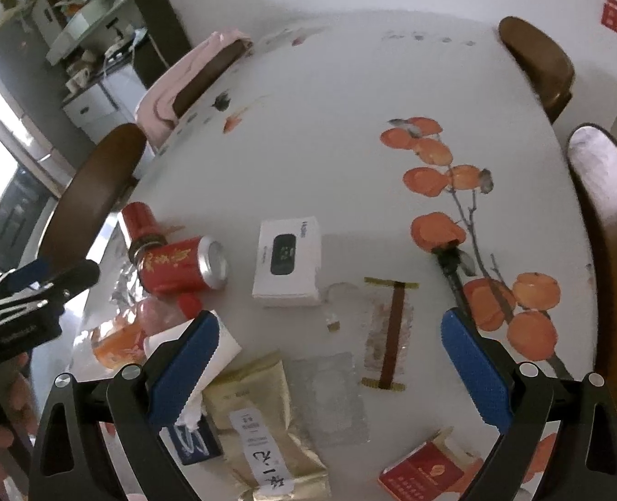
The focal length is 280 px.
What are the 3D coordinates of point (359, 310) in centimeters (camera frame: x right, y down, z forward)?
(5.2, 6.1, 28.0)

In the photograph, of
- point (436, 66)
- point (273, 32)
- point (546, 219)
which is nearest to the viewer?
point (546, 219)

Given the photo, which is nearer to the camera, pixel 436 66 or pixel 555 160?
pixel 555 160

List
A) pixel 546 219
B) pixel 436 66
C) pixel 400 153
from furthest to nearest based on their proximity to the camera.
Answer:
1. pixel 436 66
2. pixel 400 153
3. pixel 546 219

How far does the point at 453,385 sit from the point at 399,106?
1.366 ft

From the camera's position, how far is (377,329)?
26.6 centimetres

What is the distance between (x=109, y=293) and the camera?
1.267 ft

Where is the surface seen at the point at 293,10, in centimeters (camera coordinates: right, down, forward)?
(-7.7, -88.4, 75.5)

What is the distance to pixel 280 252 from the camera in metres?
0.285

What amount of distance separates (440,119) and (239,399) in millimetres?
468

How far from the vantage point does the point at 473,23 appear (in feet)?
1.778

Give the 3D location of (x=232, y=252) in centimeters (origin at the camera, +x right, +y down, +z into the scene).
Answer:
(-9.8, 0.3, 35.3)

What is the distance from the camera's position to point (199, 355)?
0.099 meters

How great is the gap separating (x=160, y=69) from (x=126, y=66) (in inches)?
6.34

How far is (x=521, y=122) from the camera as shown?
1.095 ft

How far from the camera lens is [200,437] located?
236mm

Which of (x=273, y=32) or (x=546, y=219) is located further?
(x=273, y=32)

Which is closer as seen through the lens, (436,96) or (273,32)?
(436,96)

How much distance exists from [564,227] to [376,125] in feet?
1.039

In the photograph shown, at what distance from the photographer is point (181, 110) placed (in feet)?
2.117

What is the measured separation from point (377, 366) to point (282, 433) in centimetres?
11.6

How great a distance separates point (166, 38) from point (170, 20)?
3.90 inches

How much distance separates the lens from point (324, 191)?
360mm
